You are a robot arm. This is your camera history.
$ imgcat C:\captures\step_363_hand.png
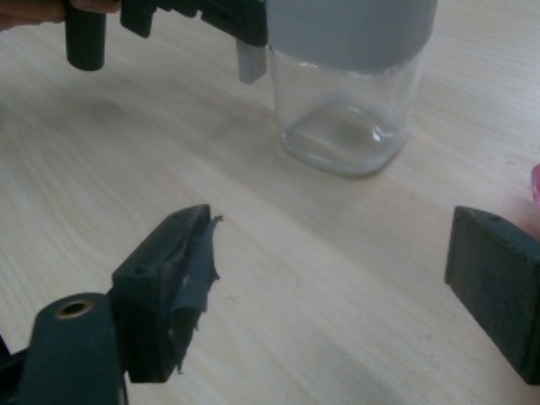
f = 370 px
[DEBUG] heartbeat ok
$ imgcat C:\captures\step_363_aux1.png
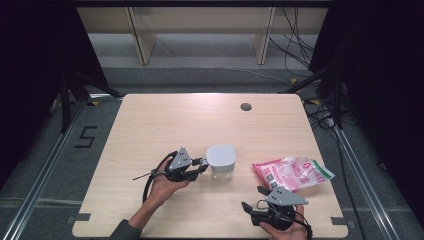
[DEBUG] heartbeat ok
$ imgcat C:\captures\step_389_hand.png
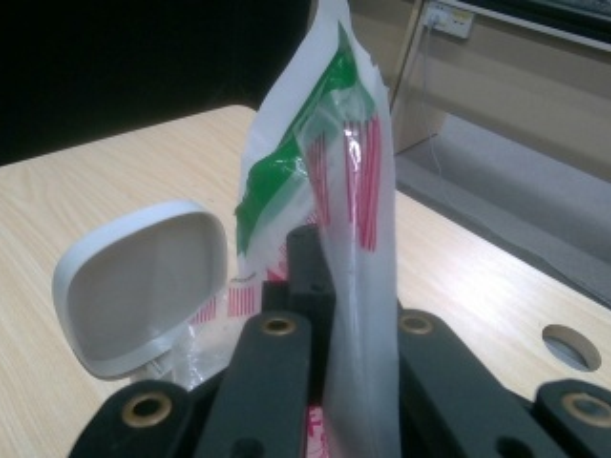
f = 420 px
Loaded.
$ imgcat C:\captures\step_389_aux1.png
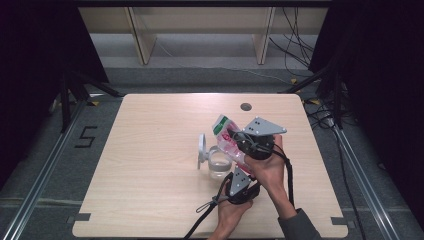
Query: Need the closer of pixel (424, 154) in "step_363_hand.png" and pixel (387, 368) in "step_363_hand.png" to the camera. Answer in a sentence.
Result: Between pixel (424, 154) in "step_363_hand.png" and pixel (387, 368) in "step_363_hand.png", the one closer to the camera is pixel (387, 368) in "step_363_hand.png".
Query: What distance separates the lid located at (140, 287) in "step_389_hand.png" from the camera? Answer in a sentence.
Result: Seen from the camera, the lid located at (140, 287) in "step_389_hand.png" lies at a depth of 170 mm.
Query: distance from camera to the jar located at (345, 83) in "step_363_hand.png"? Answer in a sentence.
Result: The jar located at (345, 83) in "step_363_hand.png" sits 195 mm from the camera.
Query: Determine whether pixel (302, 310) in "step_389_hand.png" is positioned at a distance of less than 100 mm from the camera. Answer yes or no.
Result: yes
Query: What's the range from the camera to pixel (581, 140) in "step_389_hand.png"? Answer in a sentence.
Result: Along the camera's viewing axis, pixel (581, 140) in "step_389_hand.png" is 1487 mm out.
